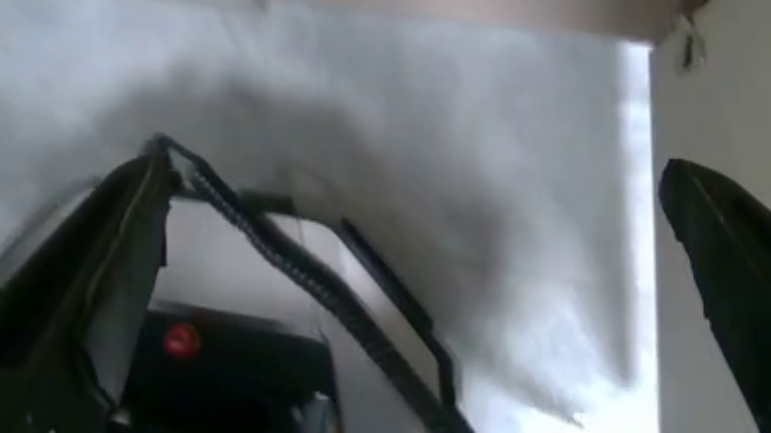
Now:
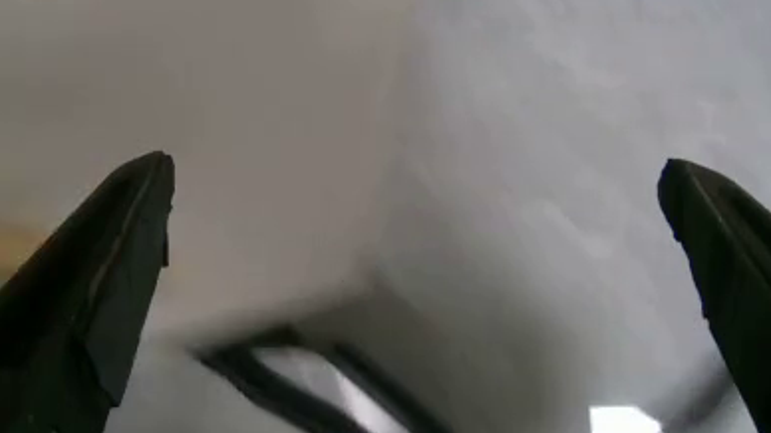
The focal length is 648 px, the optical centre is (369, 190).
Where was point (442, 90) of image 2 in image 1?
[599, 234]
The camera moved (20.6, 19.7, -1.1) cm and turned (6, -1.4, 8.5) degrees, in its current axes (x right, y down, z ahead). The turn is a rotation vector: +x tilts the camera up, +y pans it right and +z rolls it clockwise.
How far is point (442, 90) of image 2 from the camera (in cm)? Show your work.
Match in image 1: (599, 234)
Lens distortion: small
Without the rotation = (599, 234) rotated by (-6, 1.4, -8.5) degrees = (628, 267)
Parallax in x = 628 - 442 = 186 px
Pixels from centre = 628 - 369 = 259 px
Depth = (focal length · move right - pixels from centre · move ahead) / parallax = (648 · 20.6 - 259 · (-1.1)) / 186 = (13348.8 - (-284.9)) / 186 = 13633.7 / 186 = 73.3 cm
